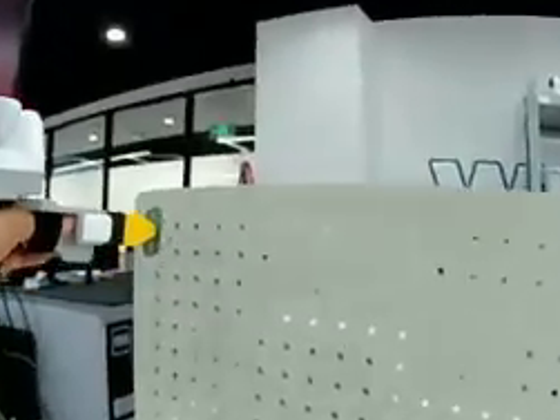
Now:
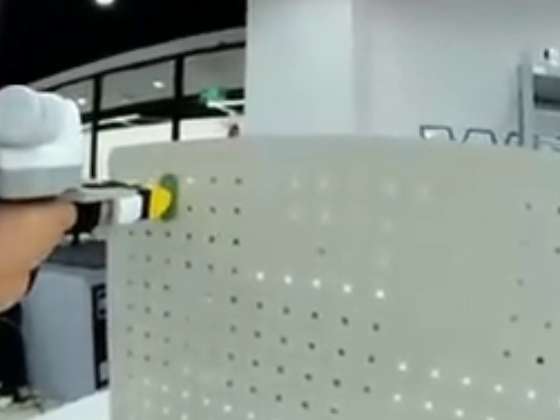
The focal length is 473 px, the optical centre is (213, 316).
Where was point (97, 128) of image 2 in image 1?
[108, 164]
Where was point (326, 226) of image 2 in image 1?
[351, 270]
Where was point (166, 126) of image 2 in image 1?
[177, 163]
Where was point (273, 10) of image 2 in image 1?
[281, 46]
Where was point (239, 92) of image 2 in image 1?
[249, 129]
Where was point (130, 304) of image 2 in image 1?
[157, 346]
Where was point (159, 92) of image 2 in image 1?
[170, 129]
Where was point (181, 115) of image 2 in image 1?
[192, 152]
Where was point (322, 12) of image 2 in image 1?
[329, 48]
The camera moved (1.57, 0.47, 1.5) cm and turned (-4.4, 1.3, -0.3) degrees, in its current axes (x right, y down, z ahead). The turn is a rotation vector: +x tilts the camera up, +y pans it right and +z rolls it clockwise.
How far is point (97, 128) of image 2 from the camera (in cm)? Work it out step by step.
Match in image 1: (108, 164)
Lens distortion: too large to triangulate
Depth ≈ 450.3 cm
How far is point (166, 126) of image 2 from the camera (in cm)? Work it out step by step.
Match in image 1: (177, 163)
Lens distortion: too large to triangulate
Depth ≈ 400.0 cm
